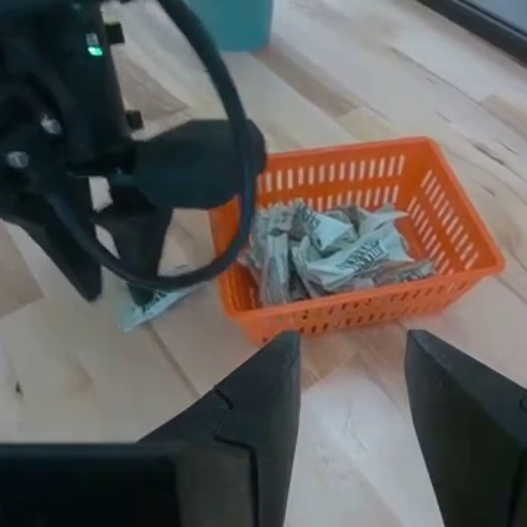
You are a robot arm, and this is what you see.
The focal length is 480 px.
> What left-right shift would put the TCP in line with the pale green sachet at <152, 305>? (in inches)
That's 4.1 inches to the left.
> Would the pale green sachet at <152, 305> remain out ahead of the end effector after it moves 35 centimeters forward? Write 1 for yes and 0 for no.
0
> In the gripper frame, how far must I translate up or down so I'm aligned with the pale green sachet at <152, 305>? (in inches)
Move the gripper 2.6 inches down.
